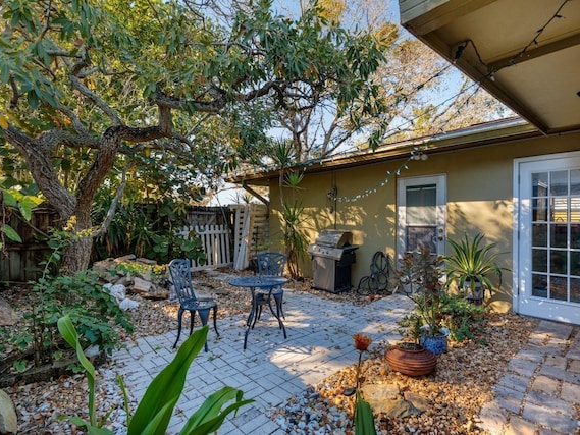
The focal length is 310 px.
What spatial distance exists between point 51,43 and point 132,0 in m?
2.04

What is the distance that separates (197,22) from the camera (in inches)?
168

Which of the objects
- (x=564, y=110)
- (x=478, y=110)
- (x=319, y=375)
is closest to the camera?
(x=319, y=375)

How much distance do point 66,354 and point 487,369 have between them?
364 centimetres

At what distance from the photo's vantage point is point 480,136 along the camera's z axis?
3.95 meters

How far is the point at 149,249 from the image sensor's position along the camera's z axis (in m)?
6.62

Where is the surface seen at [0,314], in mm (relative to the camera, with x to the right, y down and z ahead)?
(-3352, 1124, 3743)

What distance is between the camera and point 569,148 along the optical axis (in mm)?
3675

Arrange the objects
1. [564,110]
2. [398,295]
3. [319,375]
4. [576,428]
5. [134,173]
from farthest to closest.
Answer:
[134,173]
[398,295]
[564,110]
[319,375]
[576,428]

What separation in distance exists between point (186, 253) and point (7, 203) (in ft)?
15.4

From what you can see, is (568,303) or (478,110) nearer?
(568,303)

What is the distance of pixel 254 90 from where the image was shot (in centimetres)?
413

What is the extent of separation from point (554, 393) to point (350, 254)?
3.72 meters

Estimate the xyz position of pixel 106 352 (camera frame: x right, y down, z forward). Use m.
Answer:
(-1.68, 1.25, 2.93)

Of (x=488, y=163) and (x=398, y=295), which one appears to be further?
(x=398, y=295)

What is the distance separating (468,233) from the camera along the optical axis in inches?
179

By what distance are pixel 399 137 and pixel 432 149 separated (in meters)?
6.29

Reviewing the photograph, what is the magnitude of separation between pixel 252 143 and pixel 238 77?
228cm

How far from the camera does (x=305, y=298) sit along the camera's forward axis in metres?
5.22

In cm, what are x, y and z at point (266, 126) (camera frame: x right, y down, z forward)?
(-47, -186, 637)

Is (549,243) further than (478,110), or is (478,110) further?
(478,110)

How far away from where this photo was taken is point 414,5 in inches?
59.0

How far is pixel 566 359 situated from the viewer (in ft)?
9.05
